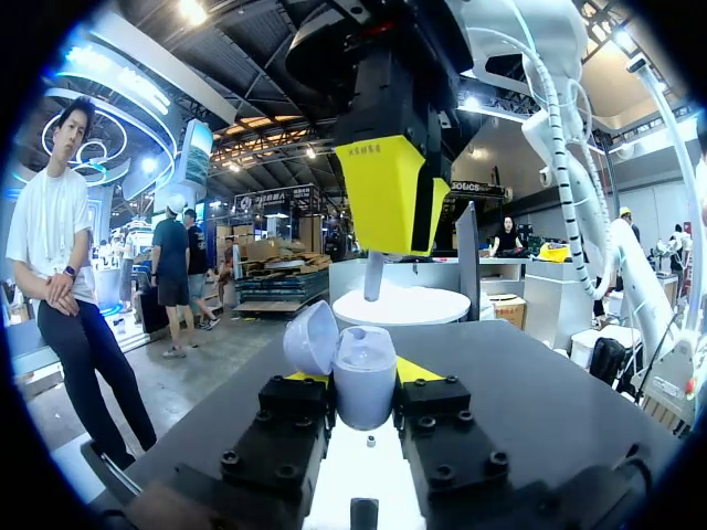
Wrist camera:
In this image, the depth of the open lavender earbud case @ [363, 377] is roughly 8 cm.
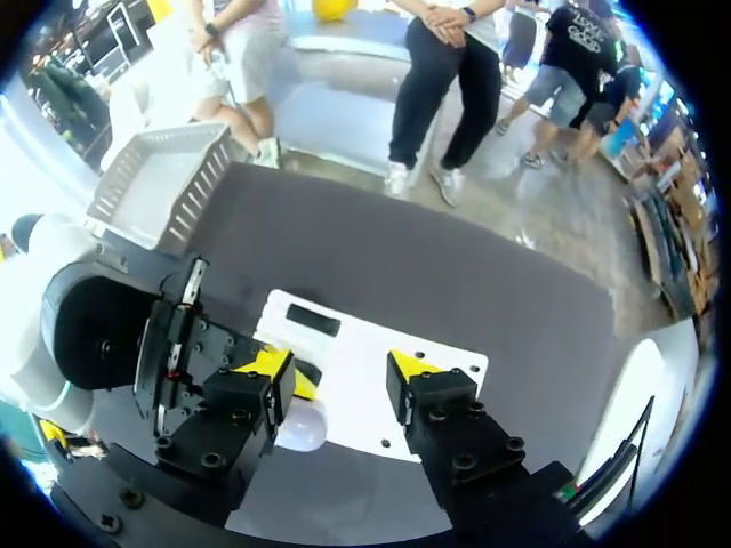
In this image, the depth of pixel [551, 241] is roughly 103 cm.
